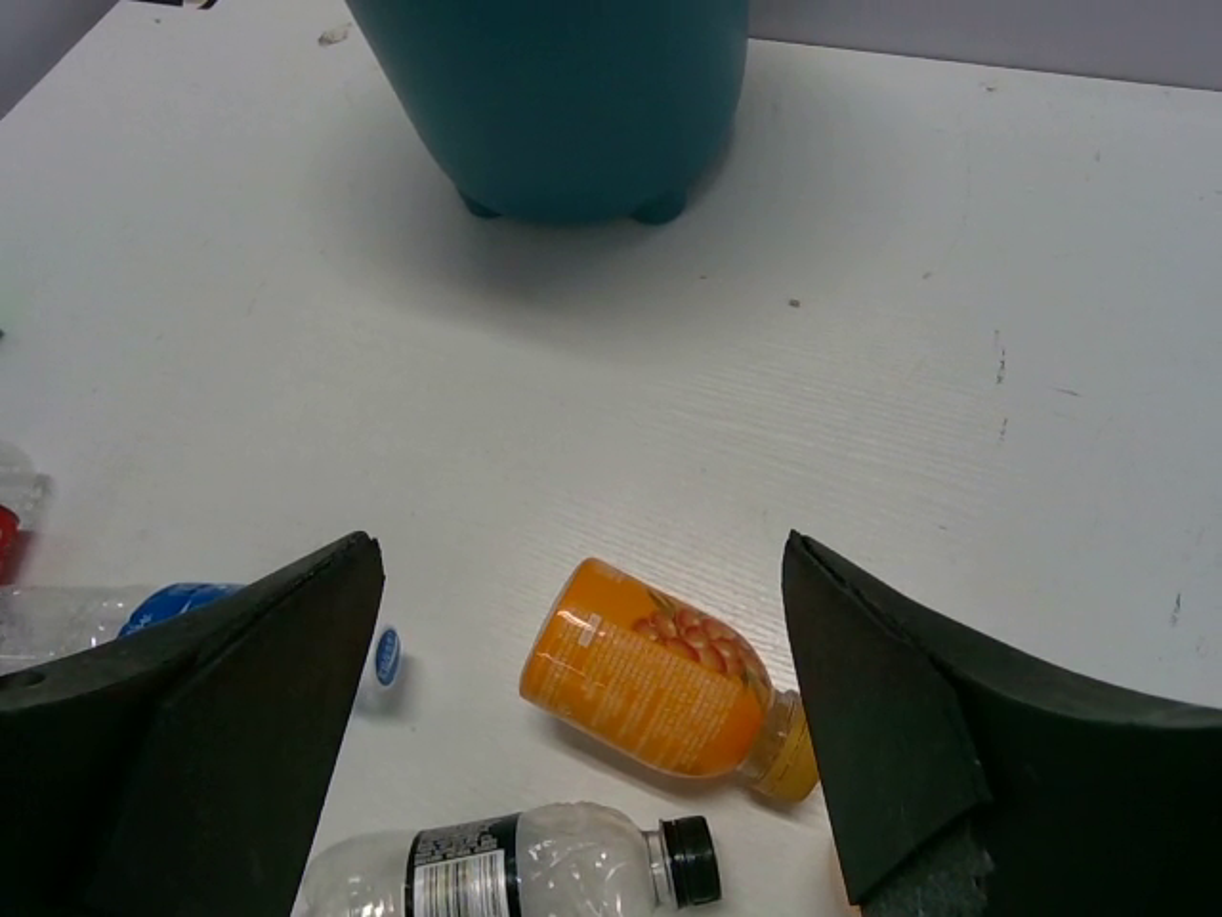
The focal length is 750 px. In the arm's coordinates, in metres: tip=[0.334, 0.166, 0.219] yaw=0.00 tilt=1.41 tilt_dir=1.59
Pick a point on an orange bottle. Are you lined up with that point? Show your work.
Orange bottle: pixel (634, 667)
Where the gripper would land if it went straight down: (661, 708)
Offset right in the image: about -0.008 m
Offset up in the image: about 0.013 m
Image right, in the arm's axes = (cos(yaw), sin(yaw)) = (cos(0.00), sin(0.00)) = (1.000, 0.000)
Image up, in the arm's axes = (-sin(yaw), cos(yaw)) = (0.000, 1.000)
Move = offset right * image right + offset up * image up = -0.008 * (1.000, 0.000) + 0.013 * (0.000, 1.000) = (-0.008, 0.013) m
New position = tip + move = (0.334, 0.166) + (-0.008, 0.013) = (0.326, 0.179) m
Distance to move = sqrt((-0.008)^2 + 0.013^2) = 0.015 m
Lined up (within 0.02 m)? 0.015 < 0.02, so yes
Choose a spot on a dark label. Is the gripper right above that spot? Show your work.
Dark label: pixel (461, 864)
Where the gripper would land if it went straight down: (661, 708)
Offset right in the image: about -0.074 m
Offset up in the image: about -0.050 m
Image right, in the arm's axes = (cos(yaw), sin(yaw)) = (cos(0.00), sin(0.00)) = (1.000, 0.000)
Image up, in the arm's axes = (-sin(yaw), cos(yaw)) = (0.000, 1.000)
Move = offset right * image right + offset up * image up = -0.074 * (1.000, 0.000) + (-0.050) * (0.000, 1.000) = (-0.074, -0.050) m
New position = tip + move = (0.334, 0.166) + (-0.074, -0.050) = (0.260, 0.116) m
Distance to move = sqrt((-0.074)^2 + (-0.050)^2) = 0.089 m
Lined up (within 0.02 m)? 0.089 >= 0.02, so no
